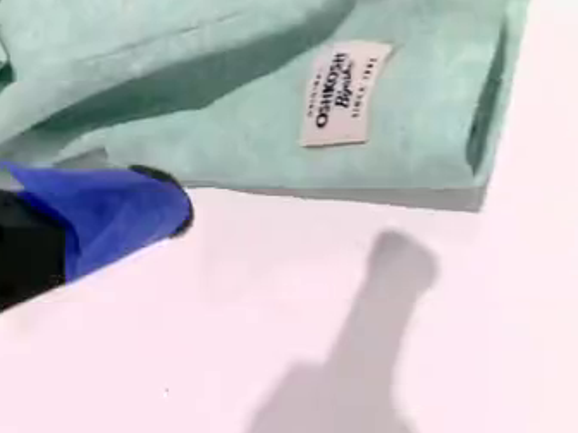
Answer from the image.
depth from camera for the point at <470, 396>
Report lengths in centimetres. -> 13.6 cm
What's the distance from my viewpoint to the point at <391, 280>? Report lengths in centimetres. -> 14.8 cm
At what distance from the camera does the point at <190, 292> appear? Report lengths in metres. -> 0.174 m
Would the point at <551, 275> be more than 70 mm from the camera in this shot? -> yes
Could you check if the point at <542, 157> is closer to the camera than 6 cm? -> no
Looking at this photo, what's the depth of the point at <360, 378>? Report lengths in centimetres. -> 14.6 cm
